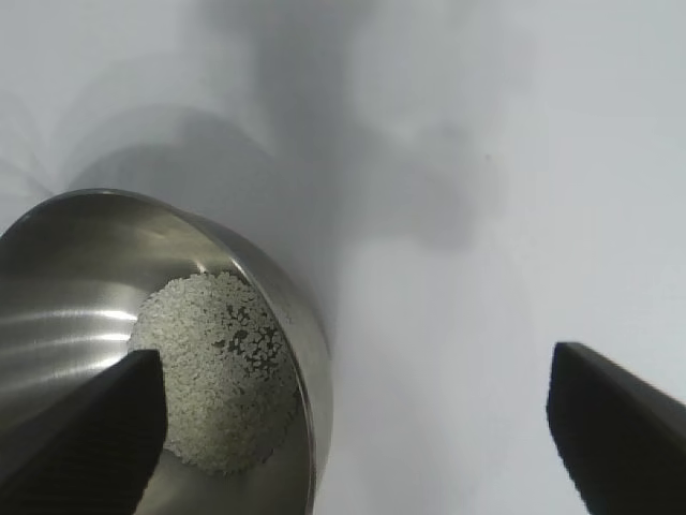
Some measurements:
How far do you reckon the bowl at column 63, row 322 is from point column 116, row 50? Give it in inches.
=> 6.4
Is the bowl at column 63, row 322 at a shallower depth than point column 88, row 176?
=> Yes.
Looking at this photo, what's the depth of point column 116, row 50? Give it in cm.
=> 33.3
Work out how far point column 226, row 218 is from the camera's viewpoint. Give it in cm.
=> 31.1
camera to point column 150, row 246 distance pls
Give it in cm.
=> 29.8
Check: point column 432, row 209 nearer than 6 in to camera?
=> No.
